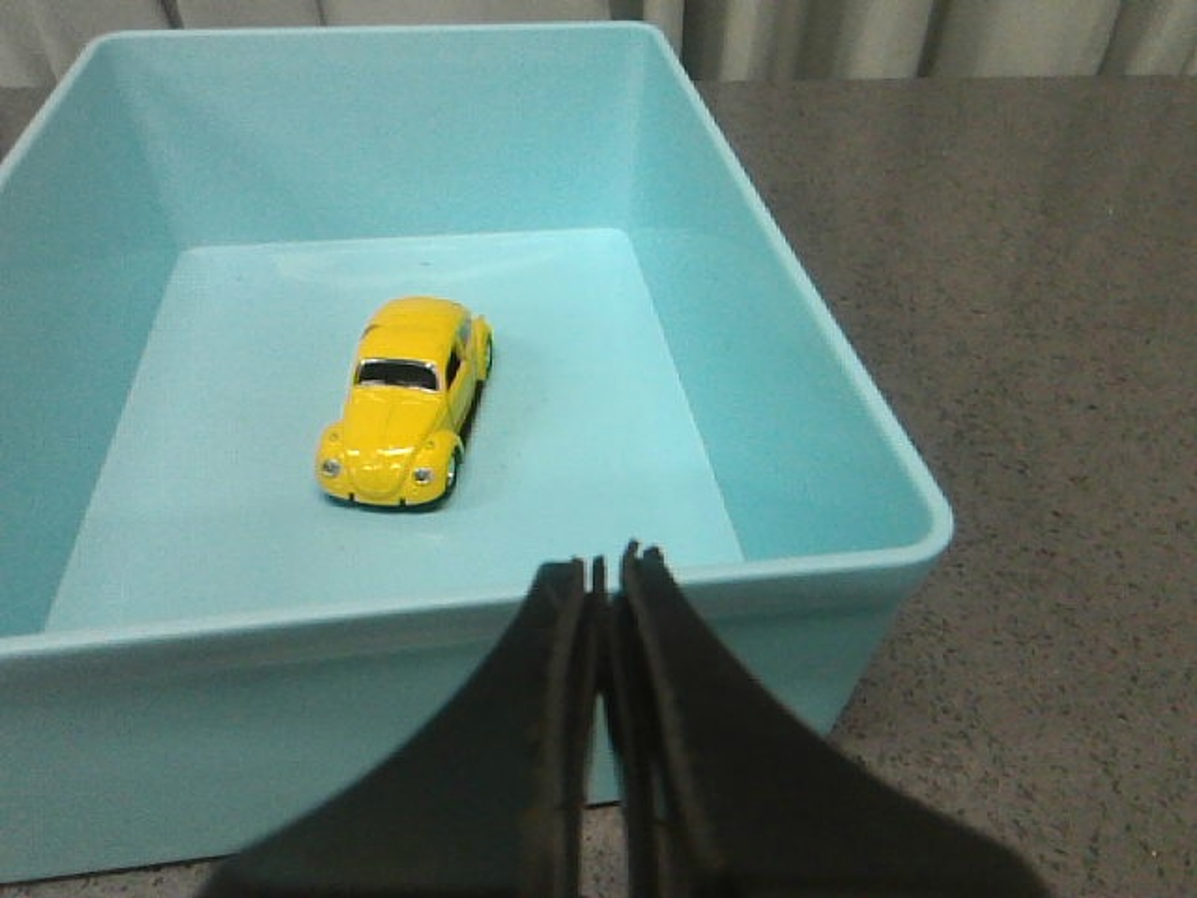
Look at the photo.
1. Can I get the width of the yellow beetle at <406, 403> in cm? Round it.
approx. 5 cm
2. How far into the scene is the open blue box at <823, 562>, counting from the camera in cm? Round it.
approx. 18 cm
